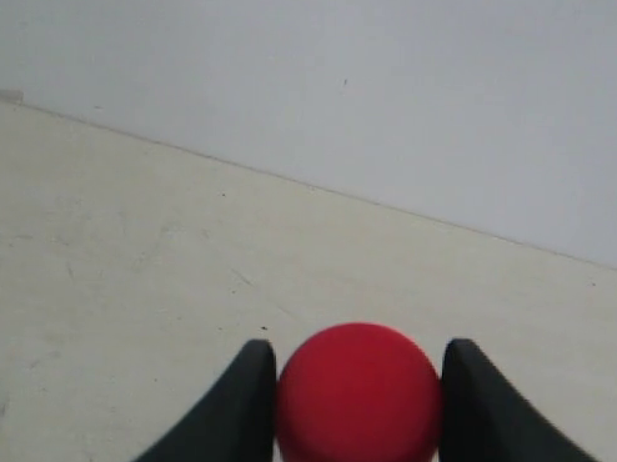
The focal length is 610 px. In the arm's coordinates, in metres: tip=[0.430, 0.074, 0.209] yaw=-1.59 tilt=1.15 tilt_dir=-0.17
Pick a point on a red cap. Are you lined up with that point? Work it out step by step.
Red cap: at (359, 415)
Going straight down, the gripper lands at: (360, 384)
Offset right in the image ≈ -0.004 m
Offset up in the image ≈ -0.012 m
Image right, in the arm's axes = (cos(yaw), sin(yaw)) = (cos(-1.59), sin(-1.59)) = (-0.019, -1.000)
Image up, in the arm's axes = (-sin(yaw), cos(yaw)) = (1.000, -0.019)
Move = offset right × image right + offset up × image up = -0.004 × (-0.019, -1.000) + (-0.012) × (1.000, -0.019) = (-0.012, 0.004) m
Goal = tip + move = (0.430, 0.074) + (-0.012, 0.004) = (0.418, 0.078) m
Length of the move = √((-0.012)² + 0.004²) = 0.013 m
Lined up (within 0.02 m)? 0.013 < 0.02, so yes
